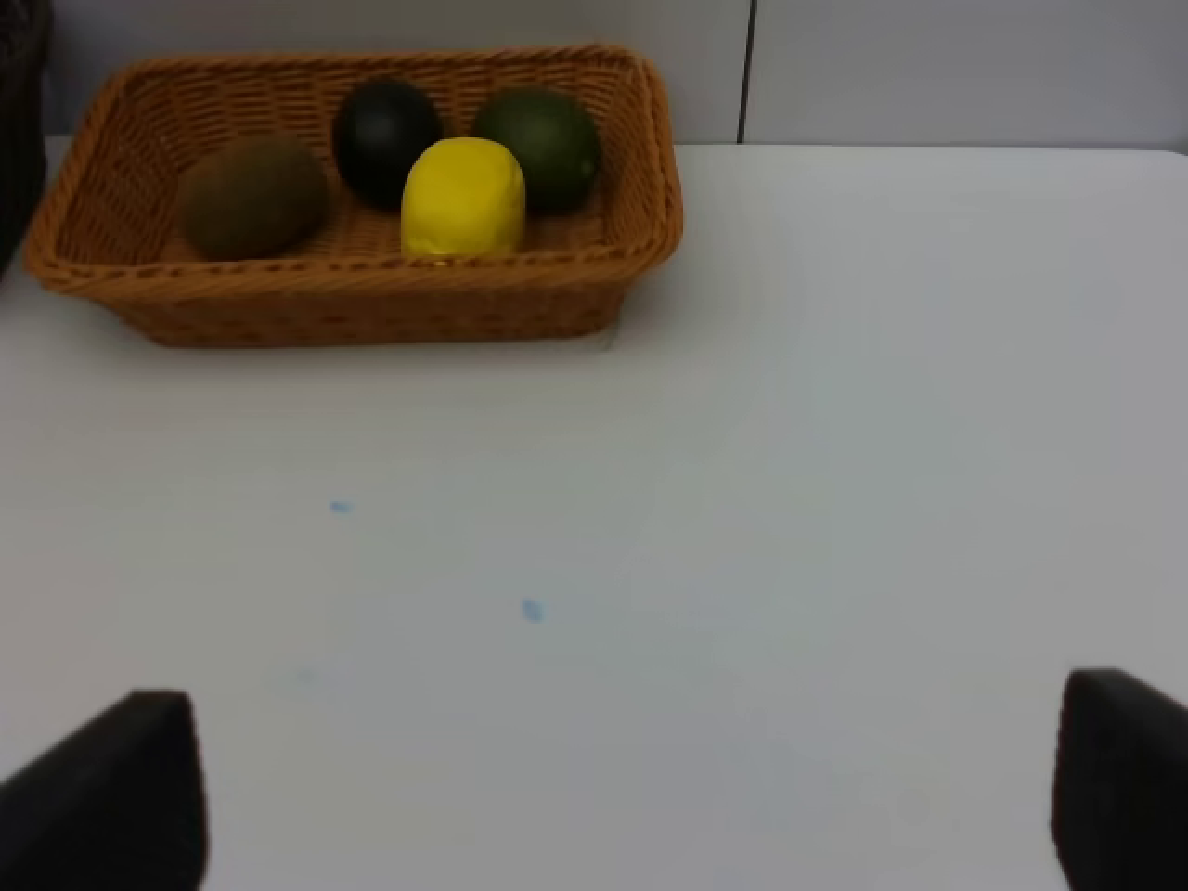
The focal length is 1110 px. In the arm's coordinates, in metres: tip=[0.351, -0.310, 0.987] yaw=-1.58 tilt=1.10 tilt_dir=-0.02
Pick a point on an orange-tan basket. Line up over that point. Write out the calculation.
Orange-tan basket: pixel (370, 305)
Spot straight below the gripper: below the image
Error right in the image: about -0.101 m
Error up in the image: about 0.326 m
Image right, in the arm's axes = (cos(yaw), sin(yaw)) = (cos(-1.58), sin(-1.58)) = (-0.009, -1.000)
Image up, in the arm's axes = (-sin(yaw), cos(yaw)) = (1.000, -0.009)
Move = error right * image right + error up * image up = -0.101 * (-0.009, -1.000) + 0.326 * (1.000, -0.009) = (0.327, 0.098) m
Goal = tip + move = (0.351, -0.310) + (0.327, 0.098) = (0.678, -0.212) m
Distance to move = sqrt(0.327^2 + 0.098^2) = 0.341 m
Lined up already (within 0.02 m)? 0.341 >= 0.02, so no
